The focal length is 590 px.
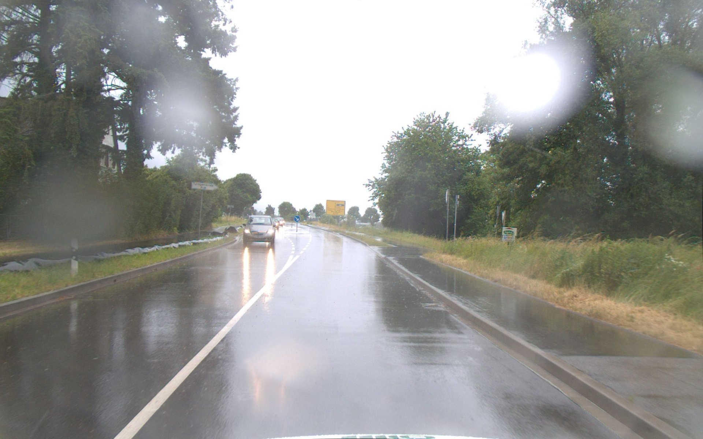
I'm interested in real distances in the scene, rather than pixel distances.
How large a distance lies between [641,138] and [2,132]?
1292 inches

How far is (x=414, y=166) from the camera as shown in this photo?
216 feet

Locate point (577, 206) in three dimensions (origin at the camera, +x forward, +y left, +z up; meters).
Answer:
(41.63, -15.48, 0.64)

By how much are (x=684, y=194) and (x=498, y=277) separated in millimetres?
24274

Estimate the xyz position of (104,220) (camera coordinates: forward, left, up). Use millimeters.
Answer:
(28213, 12039, -220)

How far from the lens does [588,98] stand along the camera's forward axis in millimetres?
35992

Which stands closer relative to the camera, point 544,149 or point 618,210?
point 618,210

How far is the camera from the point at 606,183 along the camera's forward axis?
41.7 m

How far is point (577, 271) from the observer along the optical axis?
492 inches

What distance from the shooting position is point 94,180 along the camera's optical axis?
26175 mm

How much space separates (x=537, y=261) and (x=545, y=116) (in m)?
28.0

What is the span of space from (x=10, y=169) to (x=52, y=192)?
2183 mm

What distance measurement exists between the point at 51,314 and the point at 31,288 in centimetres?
124

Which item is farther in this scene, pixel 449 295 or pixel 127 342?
pixel 127 342

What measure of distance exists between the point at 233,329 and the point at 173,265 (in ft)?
36.1

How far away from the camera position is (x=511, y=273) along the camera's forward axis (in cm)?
1554

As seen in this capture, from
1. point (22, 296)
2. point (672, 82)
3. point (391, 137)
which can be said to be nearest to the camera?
point (22, 296)

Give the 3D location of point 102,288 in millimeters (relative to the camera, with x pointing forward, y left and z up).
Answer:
(12615, 5429, -1475)

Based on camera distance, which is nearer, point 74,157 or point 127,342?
point 74,157

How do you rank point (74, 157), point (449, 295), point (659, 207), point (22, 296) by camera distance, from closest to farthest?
point (22, 296) → point (449, 295) → point (74, 157) → point (659, 207)

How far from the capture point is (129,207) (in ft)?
84.9

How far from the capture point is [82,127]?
73.9 ft

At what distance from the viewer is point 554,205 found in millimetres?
35843
